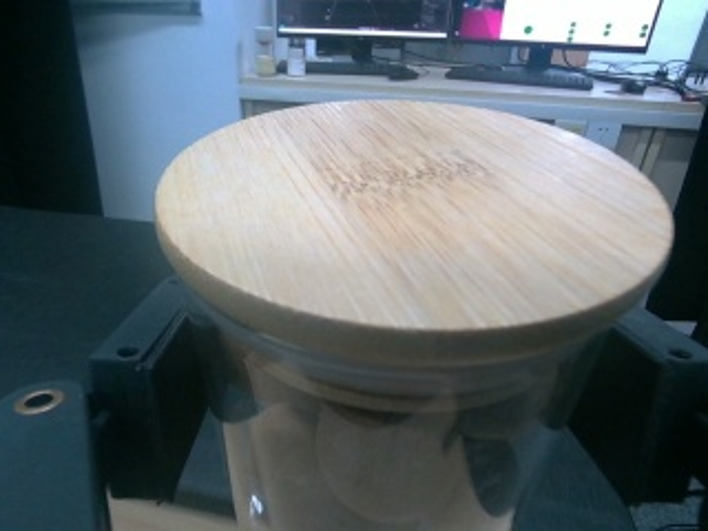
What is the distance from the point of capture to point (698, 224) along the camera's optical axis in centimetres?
121.3

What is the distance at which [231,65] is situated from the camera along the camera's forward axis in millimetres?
1473

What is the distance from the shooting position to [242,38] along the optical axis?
1.454 meters

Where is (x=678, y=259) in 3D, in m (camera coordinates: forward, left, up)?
(1.269, -0.834, 0.014)

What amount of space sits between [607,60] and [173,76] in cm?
139.9

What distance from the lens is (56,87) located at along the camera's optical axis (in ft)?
4.399

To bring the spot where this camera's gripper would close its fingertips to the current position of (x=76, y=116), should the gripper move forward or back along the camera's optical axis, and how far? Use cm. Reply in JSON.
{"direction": "forward", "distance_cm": 126.8}

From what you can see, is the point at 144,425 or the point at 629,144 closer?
the point at 144,425

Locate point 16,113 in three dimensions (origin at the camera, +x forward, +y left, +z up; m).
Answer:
(1.371, 0.999, 0.449)

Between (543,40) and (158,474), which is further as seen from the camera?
(543,40)

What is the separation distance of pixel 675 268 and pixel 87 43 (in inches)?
73.11

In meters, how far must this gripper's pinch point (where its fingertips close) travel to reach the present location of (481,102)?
1.432

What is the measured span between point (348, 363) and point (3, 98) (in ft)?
5.656

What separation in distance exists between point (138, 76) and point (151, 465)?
1.727 meters

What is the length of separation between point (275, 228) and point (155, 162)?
177.5 cm

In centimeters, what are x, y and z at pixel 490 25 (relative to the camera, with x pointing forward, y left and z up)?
(152.9, -42.8, 75.7)

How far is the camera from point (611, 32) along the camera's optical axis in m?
1.501

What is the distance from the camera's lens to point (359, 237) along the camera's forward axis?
0.062 m

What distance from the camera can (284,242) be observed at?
6.0 cm

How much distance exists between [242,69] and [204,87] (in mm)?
135

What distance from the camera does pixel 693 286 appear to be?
4.218 feet

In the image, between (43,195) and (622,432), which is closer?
(622,432)

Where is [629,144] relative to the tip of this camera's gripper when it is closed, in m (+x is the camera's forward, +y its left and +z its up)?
(1.280, -0.777, 0.349)

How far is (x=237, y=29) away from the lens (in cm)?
143.0

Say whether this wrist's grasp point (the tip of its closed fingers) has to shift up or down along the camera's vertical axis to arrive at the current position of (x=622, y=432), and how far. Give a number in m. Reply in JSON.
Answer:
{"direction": "down", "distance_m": 0.020}
